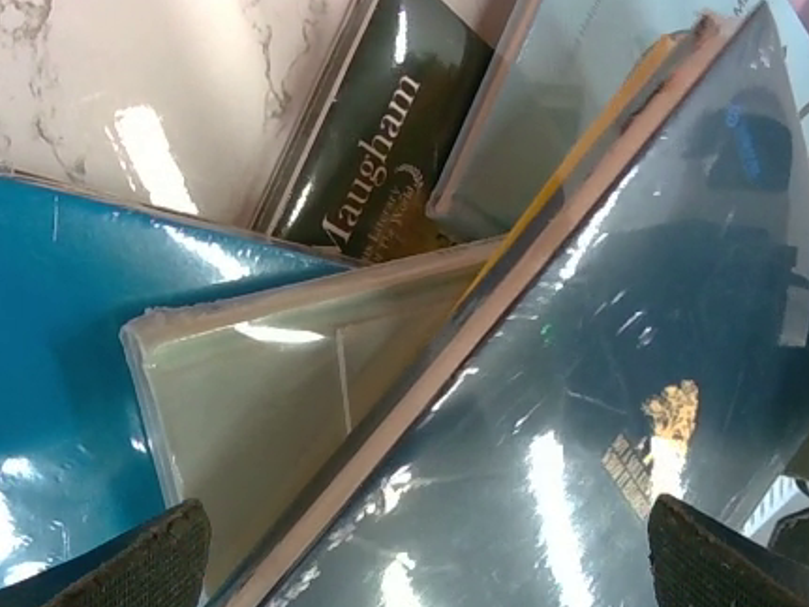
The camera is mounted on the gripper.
**Tracing a straight line with your finger from the light blue book at (584,19) toward the bright blue book at (34,470), do you move right or left?**
left

**After rotating the picture a whole turn, is the bright blue book at (34,470) on the right or left of the light blue book at (584,19)?**
left

**If a horizontal line sweeps up the photo from its bottom edge, which would it touch first, the light blue book at (584,19) or the bright blue book at (34,470)?**
the bright blue book

**If you pan a magnifier upward starting at the photo's bottom edge, which of the bright blue book at (34,470) or the light blue book at (584,19) does it pass over first?**
the bright blue book

